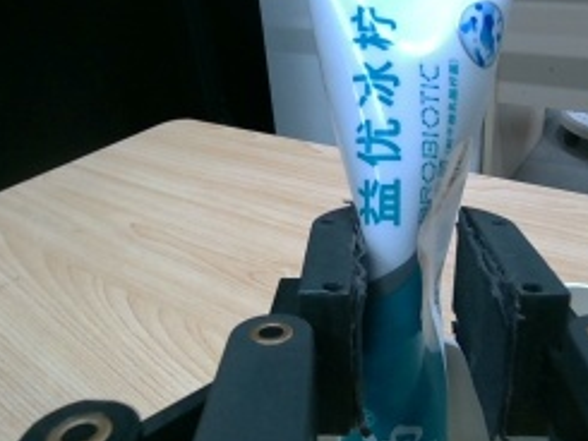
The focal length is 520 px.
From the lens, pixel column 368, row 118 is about 0.088m away.
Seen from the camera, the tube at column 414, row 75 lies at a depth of 0.084m.
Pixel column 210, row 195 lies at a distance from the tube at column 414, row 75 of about 0.355m.
